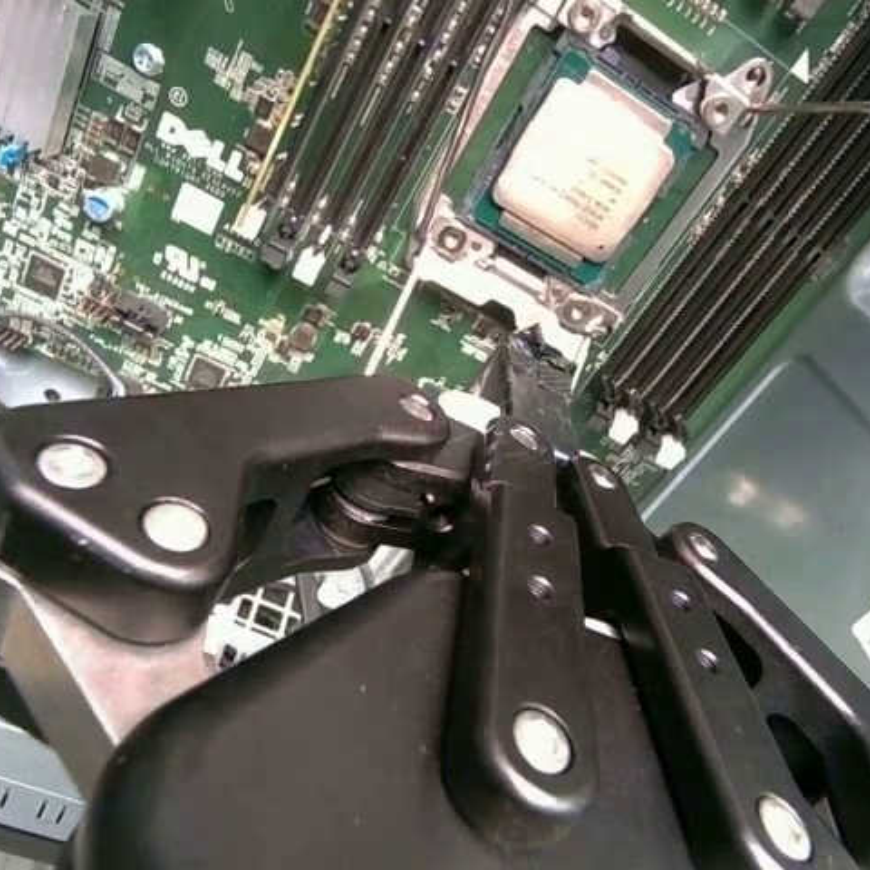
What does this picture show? A black robotic gripper is held over a green Dell motherboard with a silver processor and black memory slots.
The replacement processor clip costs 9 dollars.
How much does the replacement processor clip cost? 9 dollars
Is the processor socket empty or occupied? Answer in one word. Occupied
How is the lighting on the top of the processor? Bright, with some glare
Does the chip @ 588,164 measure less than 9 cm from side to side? yes
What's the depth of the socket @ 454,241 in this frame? 22.0 cm
